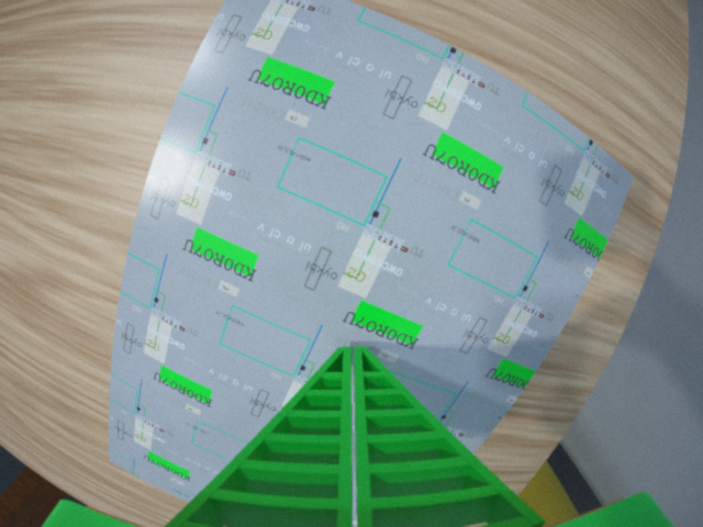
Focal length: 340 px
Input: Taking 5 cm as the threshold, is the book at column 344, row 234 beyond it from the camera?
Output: yes
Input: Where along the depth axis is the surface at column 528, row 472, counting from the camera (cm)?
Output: 16.5 cm
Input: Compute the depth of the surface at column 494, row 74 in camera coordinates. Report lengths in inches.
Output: 3.8 in
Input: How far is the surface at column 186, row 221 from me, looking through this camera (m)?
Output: 0.108 m
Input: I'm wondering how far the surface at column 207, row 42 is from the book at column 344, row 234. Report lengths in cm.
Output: 8.3 cm
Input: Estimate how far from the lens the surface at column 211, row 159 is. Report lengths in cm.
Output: 10.3 cm
